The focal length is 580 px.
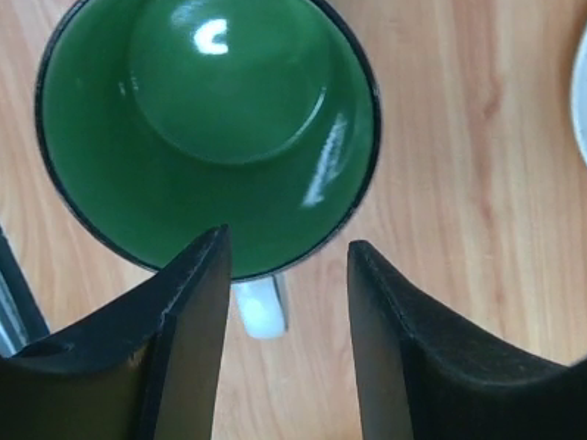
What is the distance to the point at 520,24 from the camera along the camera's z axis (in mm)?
263

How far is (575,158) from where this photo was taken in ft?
0.96

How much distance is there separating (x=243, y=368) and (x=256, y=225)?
153mm

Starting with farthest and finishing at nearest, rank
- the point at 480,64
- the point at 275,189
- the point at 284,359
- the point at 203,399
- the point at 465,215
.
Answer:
the point at 284,359
the point at 465,215
the point at 480,64
the point at 275,189
the point at 203,399

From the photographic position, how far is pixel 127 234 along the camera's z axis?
0.19 meters

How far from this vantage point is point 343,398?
0.35m

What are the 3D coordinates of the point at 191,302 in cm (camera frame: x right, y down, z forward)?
(-1.7, 1.4, 9.9)

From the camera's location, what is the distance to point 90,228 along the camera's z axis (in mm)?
180

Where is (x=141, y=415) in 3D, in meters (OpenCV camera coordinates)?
(-0.017, 0.022, 0.068)

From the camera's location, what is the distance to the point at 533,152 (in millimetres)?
290

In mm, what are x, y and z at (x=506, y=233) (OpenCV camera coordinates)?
(114, 7, 310)

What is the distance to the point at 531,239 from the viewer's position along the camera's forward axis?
12.27 inches

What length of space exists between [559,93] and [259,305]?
181 millimetres

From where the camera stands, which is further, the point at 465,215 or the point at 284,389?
the point at 284,389

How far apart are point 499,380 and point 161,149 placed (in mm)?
218

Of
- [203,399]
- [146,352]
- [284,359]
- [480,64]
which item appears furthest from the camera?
[284,359]

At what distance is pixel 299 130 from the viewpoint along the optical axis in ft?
0.89

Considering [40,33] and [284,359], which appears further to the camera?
[284,359]

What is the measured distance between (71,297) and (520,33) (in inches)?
10.60

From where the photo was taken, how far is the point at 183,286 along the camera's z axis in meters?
0.10

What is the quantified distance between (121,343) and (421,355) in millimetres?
40
